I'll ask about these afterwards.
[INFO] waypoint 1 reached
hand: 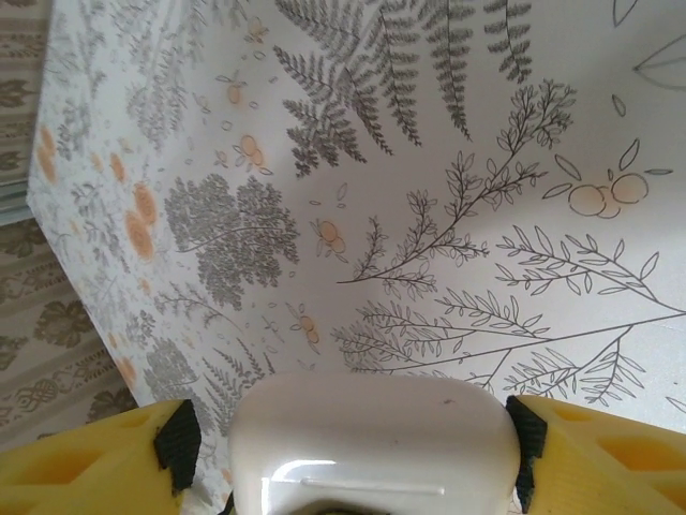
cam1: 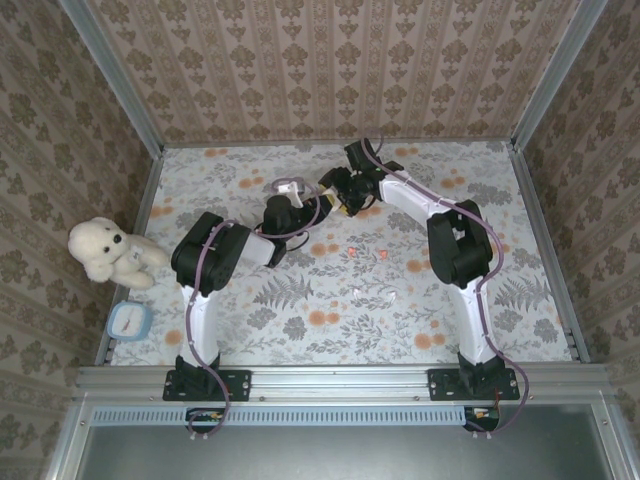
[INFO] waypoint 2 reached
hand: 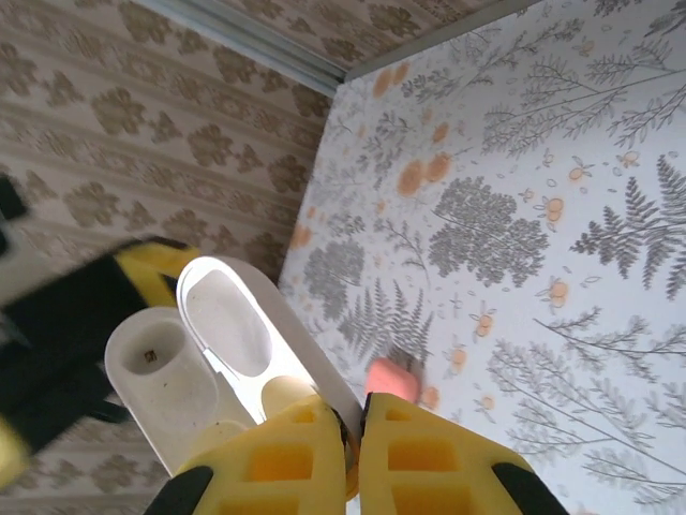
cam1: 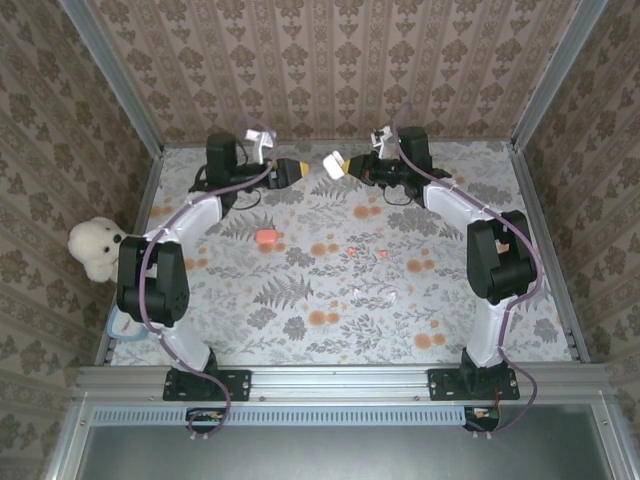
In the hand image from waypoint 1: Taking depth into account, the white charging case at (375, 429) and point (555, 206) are 8.7 cm apart.
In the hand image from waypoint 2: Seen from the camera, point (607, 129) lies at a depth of 26.9 cm.
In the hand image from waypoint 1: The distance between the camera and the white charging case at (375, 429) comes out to 7.7 cm.
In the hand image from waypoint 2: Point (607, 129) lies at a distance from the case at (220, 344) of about 27.7 cm.
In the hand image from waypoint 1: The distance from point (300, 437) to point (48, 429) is 61.7 cm.
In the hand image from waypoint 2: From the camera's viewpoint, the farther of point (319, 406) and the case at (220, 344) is the case at (220, 344).
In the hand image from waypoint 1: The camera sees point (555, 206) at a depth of 12.4 cm.
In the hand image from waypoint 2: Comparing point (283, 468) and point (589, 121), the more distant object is point (589, 121).
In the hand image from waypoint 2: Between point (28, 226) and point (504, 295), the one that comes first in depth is point (504, 295).
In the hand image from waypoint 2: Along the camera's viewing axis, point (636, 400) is 21.9 cm out.
